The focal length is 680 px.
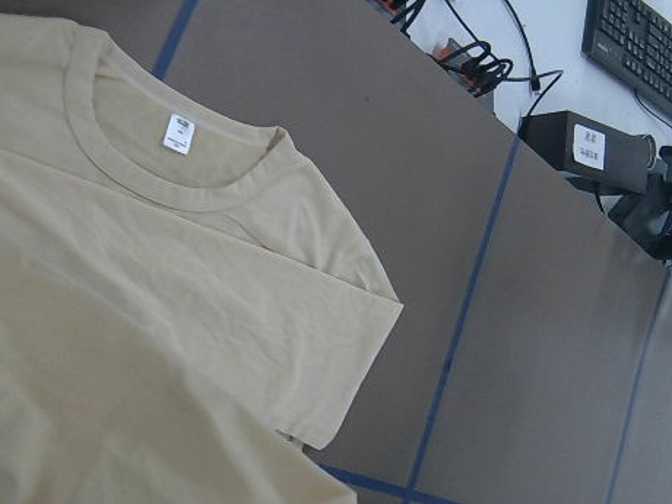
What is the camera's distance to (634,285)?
960 mm

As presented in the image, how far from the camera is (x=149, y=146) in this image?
476 millimetres

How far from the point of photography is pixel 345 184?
60.1 centimetres

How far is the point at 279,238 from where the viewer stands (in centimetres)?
55.3

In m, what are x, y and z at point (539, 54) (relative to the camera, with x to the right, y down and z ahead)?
(0.284, -0.276, 0.964)

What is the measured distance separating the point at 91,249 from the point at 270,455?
0.869 ft

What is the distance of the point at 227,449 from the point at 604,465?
0.82 m

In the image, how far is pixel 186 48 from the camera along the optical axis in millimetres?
494

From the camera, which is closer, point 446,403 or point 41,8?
point 41,8

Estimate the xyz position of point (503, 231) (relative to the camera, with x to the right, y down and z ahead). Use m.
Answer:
(0.183, -0.022, 0.756)

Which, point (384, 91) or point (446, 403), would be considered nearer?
point (384, 91)

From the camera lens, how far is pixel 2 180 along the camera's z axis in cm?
41.0

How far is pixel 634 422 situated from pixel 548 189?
39.2cm

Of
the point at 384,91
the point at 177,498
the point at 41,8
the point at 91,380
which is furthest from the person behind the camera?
the point at 384,91

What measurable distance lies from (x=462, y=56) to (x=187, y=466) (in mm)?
691

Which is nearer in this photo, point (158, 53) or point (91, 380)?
point (91, 380)

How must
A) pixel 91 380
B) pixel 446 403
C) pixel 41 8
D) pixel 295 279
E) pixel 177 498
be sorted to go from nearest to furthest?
1. pixel 177 498
2. pixel 91 380
3. pixel 41 8
4. pixel 295 279
5. pixel 446 403

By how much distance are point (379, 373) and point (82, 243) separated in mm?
307

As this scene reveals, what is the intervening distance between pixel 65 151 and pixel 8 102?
0.04 m

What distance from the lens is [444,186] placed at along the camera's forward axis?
68.9 cm

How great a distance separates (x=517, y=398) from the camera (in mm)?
783

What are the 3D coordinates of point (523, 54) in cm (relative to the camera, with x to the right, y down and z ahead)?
(25.5, -26.9, 93.7)

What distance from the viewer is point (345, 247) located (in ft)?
1.96
